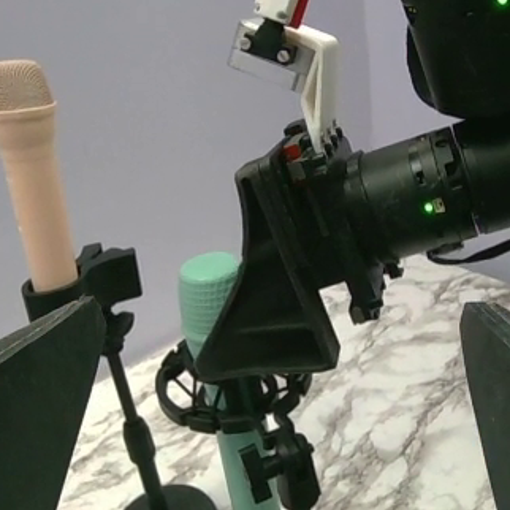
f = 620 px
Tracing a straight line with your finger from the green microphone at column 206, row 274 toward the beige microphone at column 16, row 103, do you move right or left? left
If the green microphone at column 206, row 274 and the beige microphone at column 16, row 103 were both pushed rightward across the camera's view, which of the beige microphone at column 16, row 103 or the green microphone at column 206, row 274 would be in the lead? the green microphone
